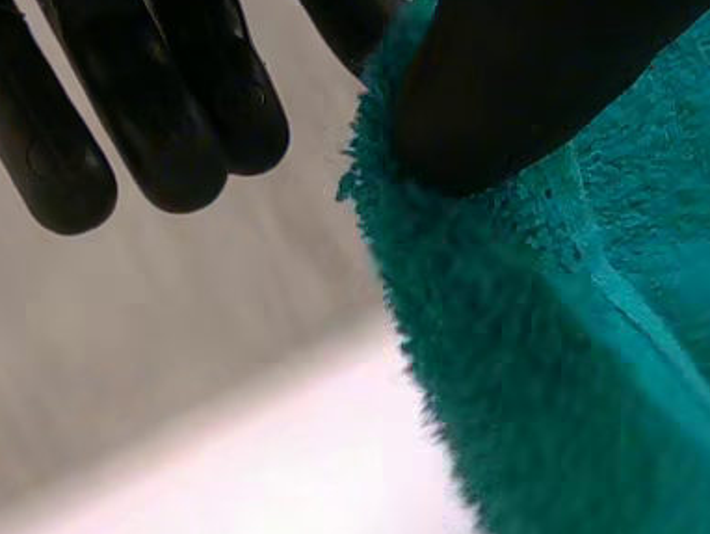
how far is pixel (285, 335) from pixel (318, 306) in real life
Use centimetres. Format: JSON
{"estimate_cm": 4.0}
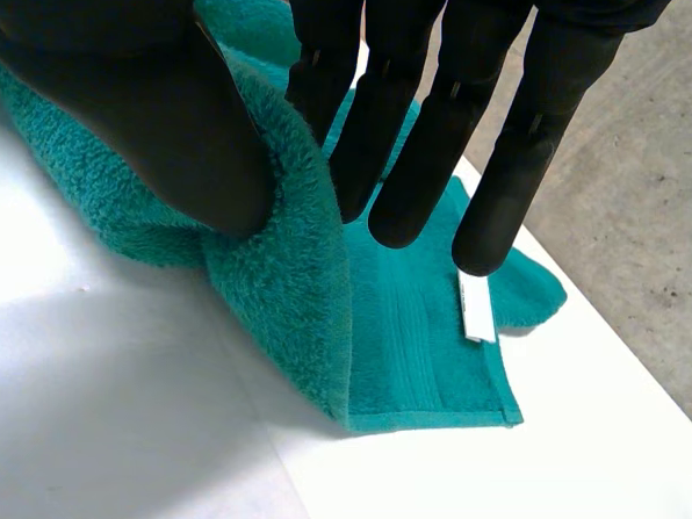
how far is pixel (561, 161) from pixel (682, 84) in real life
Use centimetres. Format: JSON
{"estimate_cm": 14.6}
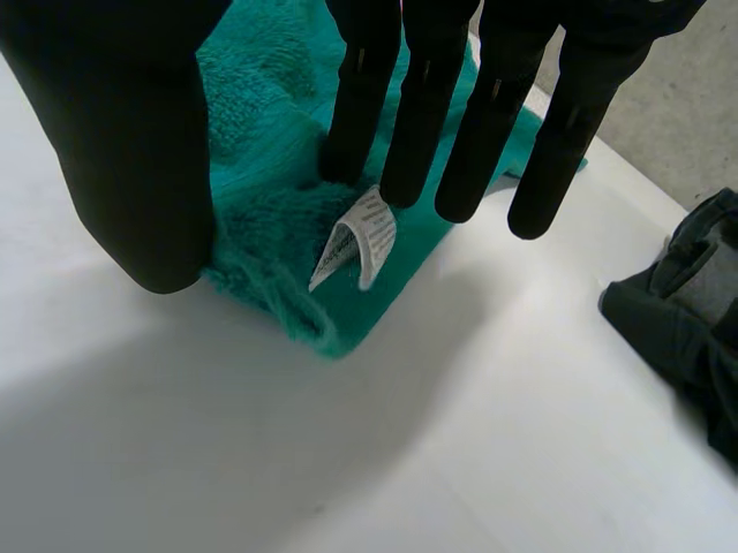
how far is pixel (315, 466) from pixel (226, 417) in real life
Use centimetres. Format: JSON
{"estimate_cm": 2.4}
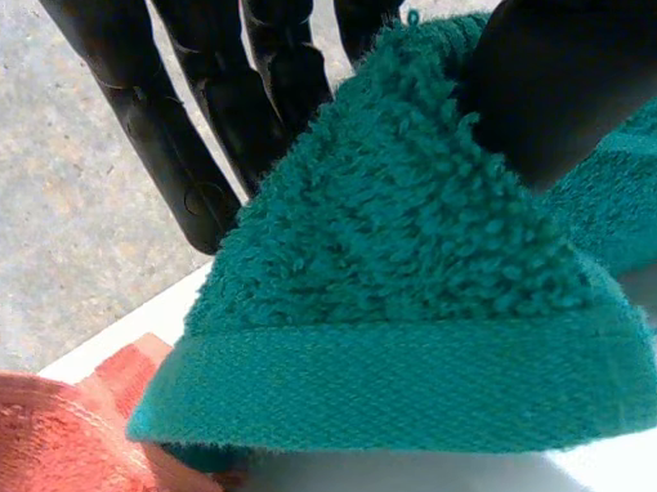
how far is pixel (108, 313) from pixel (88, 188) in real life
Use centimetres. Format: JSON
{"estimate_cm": 14.6}
